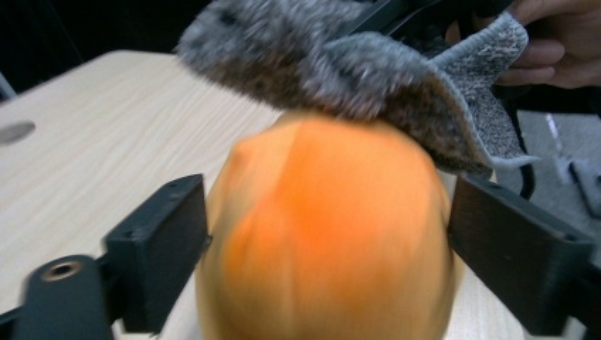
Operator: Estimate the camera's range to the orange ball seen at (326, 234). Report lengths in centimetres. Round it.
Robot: It's 9 centimetres away.
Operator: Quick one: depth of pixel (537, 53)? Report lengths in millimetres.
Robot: Roughly 155 millimetres.
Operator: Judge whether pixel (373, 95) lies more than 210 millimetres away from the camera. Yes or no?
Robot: no
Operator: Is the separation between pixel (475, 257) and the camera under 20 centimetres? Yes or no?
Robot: yes
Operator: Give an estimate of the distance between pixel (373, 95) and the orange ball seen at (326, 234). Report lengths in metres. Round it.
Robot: Just about 0.05 metres.
